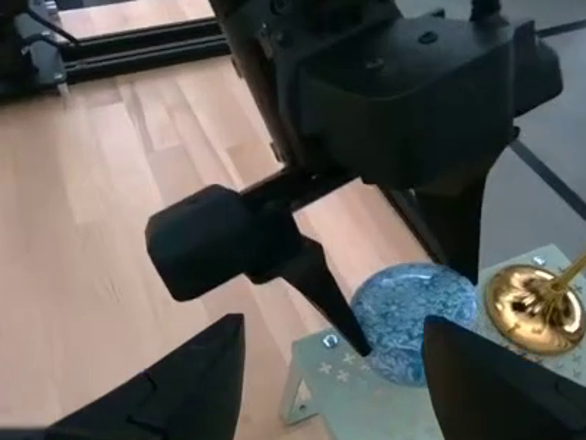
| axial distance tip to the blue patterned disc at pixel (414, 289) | 10.9 centimetres. |
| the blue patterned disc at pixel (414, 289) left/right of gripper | Right. |
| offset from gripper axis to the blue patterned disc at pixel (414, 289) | 4.7 centimetres right, 3.8 centimetres down. |
